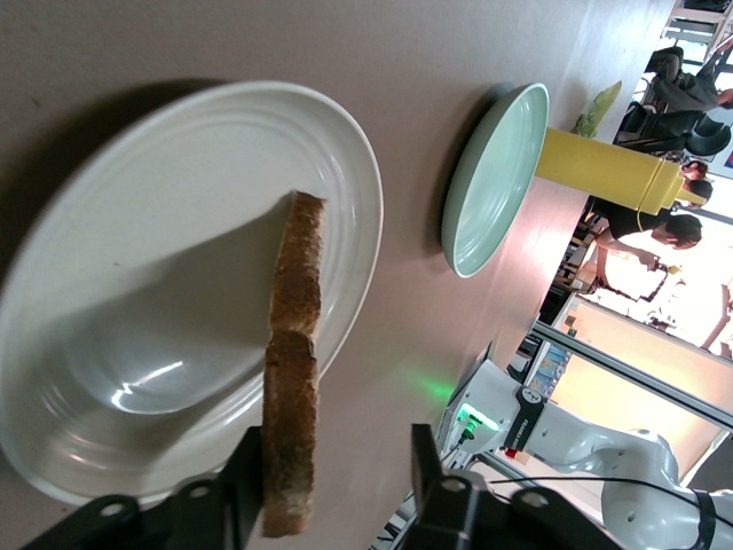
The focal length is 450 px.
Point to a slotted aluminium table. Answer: This image doesn't seem to have a slotted aluminium table in it.
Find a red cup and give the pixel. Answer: I can't spot any red cup.
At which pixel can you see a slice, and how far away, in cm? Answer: (291, 377), 15.4 cm
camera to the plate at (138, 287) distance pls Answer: Approx. 17.1 cm
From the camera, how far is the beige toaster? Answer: I can't tell, because I don't see any beige toaster.
